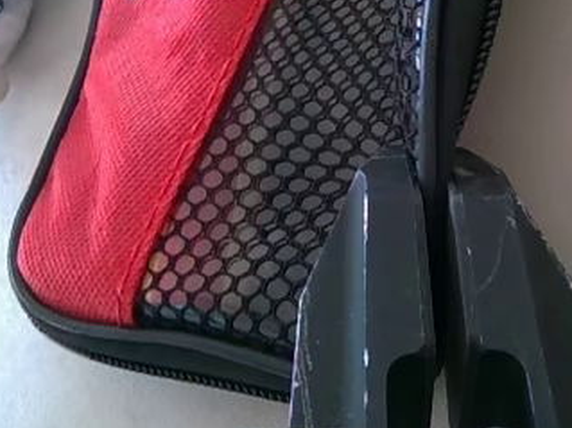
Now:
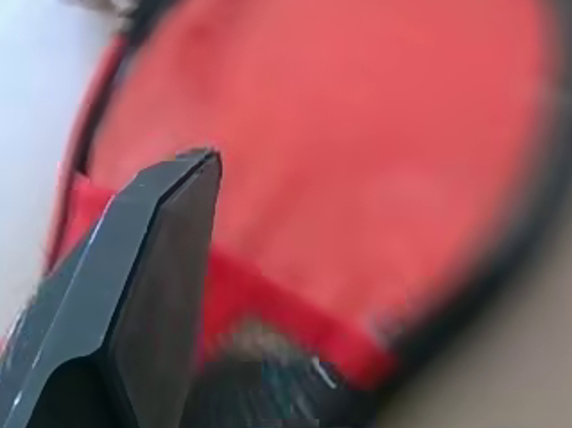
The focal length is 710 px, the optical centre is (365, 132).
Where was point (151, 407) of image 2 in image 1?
on the gripper
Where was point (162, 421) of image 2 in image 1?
on the gripper
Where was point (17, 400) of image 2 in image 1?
on the gripper
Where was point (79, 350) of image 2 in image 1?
on the gripper
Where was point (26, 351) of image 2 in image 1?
on the gripper
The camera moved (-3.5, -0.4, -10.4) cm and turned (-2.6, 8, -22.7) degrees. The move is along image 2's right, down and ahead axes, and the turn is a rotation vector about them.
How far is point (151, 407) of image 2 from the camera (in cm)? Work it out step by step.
In image 1: it moves with the camera, so can't triangulate
Estimated depth ≈ 8.6 cm
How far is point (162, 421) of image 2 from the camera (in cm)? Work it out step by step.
In image 1: it moves with the camera, so can't triangulate
Estimated depth ≈ 8.9 cm
